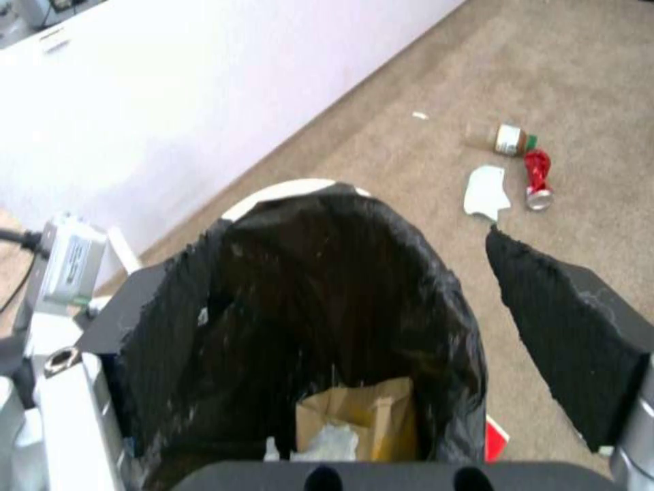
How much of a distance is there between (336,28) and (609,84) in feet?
2.54

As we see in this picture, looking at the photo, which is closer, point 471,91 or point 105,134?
point 105,134

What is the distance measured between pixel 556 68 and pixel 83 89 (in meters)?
1.23

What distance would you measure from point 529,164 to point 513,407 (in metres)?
0.44

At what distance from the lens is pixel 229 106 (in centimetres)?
83.4

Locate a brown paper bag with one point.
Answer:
(368,419)

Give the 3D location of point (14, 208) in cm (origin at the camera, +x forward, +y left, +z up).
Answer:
(63.7, 60.3, 5.6)

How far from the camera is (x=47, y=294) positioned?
0.751ft

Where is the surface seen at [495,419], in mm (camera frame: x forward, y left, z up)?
(545, -279, -214)

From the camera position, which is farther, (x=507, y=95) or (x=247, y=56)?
(x=507, y=95)

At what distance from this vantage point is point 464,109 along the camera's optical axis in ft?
3.15

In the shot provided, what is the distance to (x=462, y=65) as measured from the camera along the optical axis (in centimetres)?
107.6

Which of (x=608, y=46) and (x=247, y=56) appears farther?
(x=608, y=46)

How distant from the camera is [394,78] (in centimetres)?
109.7

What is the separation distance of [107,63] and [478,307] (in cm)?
81.2

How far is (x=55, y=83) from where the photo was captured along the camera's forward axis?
60.6cm

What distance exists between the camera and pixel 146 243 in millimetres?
829

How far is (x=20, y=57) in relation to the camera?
0.57 metres
